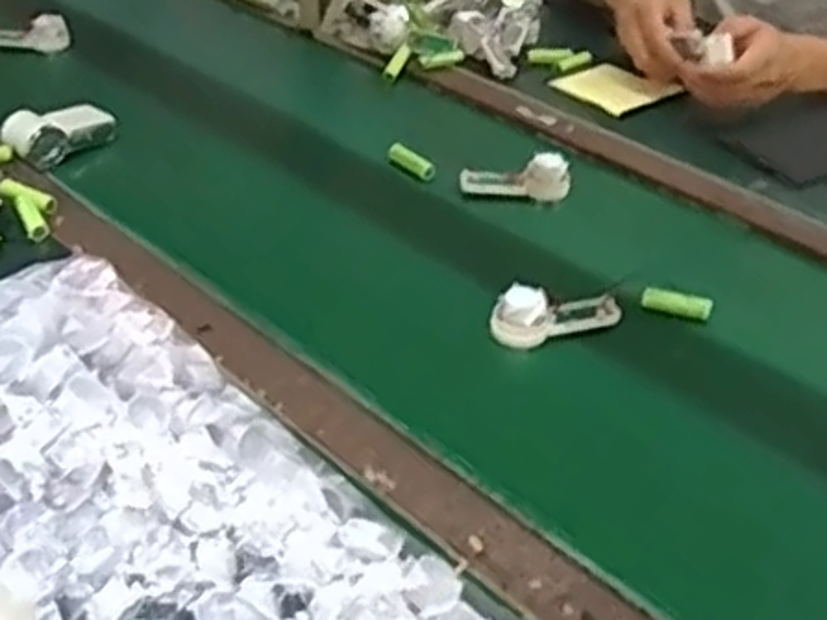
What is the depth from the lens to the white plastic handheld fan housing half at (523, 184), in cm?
95.7
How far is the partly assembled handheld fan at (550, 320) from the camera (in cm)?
77.5
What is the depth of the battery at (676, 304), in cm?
80.9
